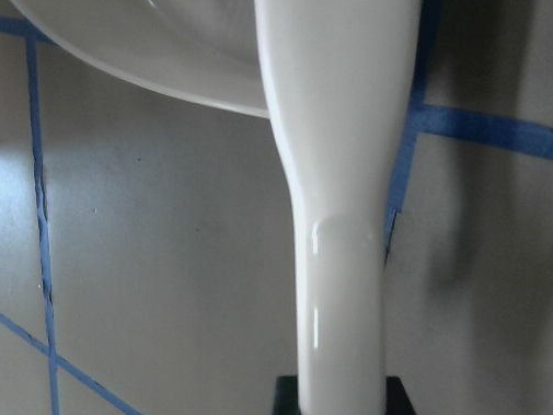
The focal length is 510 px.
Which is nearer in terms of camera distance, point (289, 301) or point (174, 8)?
point (174, 8)

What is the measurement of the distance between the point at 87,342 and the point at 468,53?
1.038 ft

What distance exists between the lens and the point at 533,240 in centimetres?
17.1

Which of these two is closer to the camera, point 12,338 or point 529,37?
point 529,37

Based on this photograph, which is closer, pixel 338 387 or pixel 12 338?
pixel 338 387

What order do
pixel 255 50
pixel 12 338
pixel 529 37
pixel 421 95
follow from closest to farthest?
pixel 529 37 → pixel 421 95 → pixel 255 50 → pixel 12 338

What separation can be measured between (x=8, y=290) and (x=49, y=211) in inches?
4.31

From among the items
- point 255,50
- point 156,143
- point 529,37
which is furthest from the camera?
point 156,143

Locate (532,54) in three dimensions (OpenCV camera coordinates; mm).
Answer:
(81, -49, 158)

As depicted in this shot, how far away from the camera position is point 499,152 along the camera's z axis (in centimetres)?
17.1

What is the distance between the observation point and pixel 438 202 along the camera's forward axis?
0.618ft

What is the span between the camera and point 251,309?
262 millimetres

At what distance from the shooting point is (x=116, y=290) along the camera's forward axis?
1.077ft

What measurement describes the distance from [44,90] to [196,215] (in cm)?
13.6

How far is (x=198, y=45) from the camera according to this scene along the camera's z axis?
221mm

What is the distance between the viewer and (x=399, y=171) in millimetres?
195

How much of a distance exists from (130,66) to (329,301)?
0.405ft

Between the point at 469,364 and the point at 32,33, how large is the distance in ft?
0.988

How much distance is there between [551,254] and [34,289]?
35.6 cm

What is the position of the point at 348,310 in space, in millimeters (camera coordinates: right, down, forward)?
(18, 25, 122)

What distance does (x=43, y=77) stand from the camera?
0.317 m

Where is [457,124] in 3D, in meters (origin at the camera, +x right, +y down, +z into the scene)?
(0.064, -0.030, 0.177)

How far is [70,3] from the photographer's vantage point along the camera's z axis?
198mm
